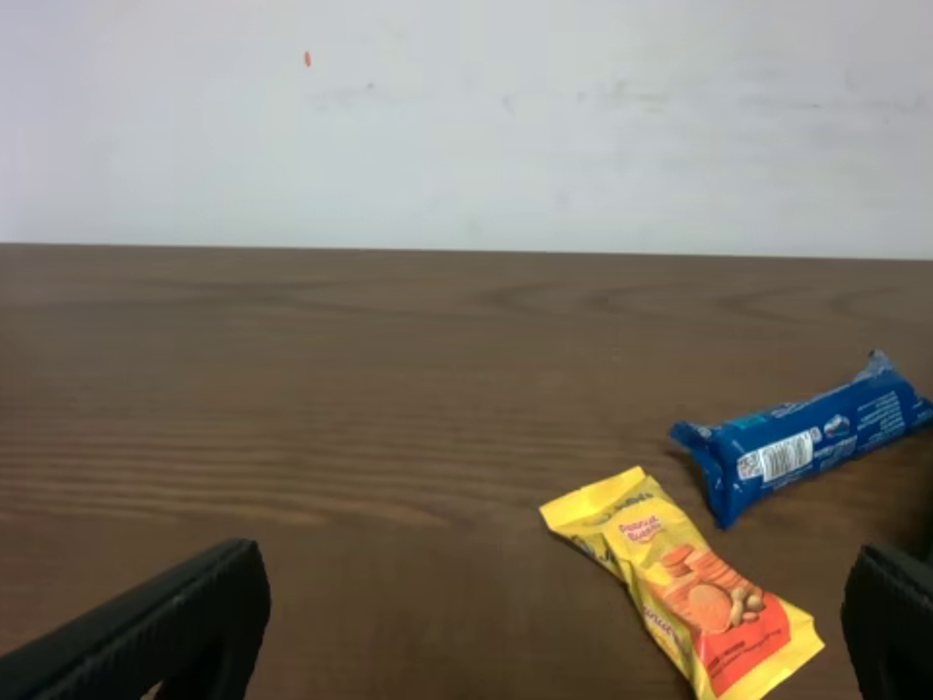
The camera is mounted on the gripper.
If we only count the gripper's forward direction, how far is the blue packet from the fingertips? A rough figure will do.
8 inches.
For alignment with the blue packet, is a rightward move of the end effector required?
Yes.
